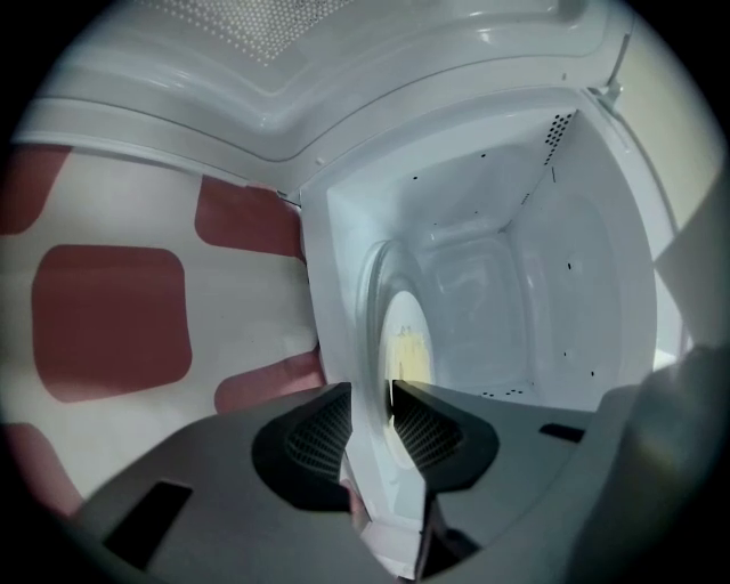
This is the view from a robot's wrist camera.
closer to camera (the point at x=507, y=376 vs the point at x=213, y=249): point at x=213, y=249
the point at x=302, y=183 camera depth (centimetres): 10
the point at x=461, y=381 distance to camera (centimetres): 29
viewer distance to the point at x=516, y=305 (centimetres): 24
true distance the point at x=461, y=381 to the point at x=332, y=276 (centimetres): 33
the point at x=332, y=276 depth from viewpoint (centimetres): 11
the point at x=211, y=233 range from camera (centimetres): 8
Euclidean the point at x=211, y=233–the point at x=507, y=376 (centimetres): 43
